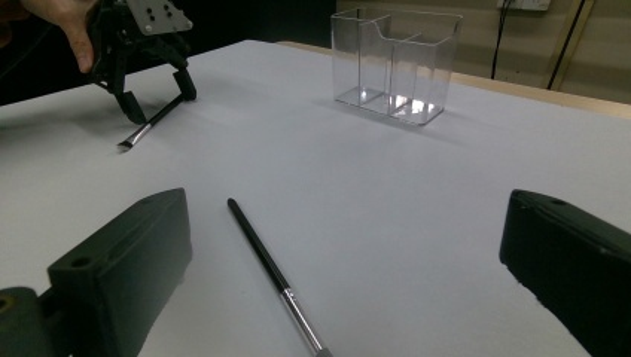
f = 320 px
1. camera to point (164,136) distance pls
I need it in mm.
364 mm
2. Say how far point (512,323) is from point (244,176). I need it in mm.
223 mm
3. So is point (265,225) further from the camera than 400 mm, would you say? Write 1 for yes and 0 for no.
0
